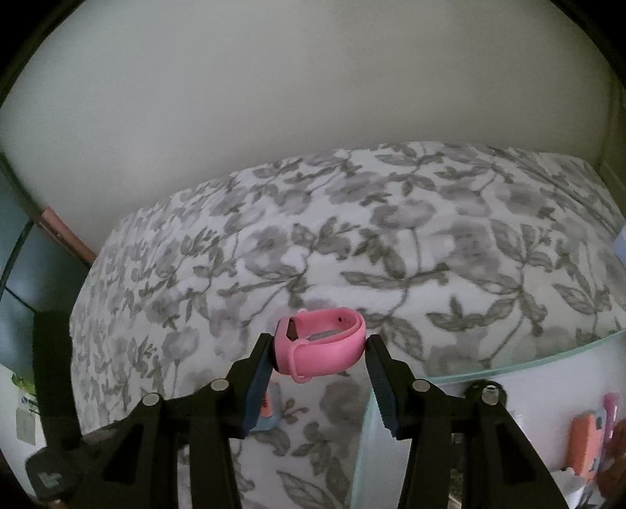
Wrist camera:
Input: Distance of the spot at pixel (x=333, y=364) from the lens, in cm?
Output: It's 10.2 cm away.
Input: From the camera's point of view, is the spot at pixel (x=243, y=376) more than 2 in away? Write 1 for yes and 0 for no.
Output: 1
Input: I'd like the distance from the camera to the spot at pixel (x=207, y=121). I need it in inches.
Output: Estimated at 14.4 in.
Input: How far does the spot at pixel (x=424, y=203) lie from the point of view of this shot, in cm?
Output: Roughly 23.8 cm from the viewpoint.
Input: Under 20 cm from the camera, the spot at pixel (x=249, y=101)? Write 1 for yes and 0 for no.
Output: 0
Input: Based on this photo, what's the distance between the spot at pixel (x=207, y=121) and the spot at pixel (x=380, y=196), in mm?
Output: 371 mm or so.
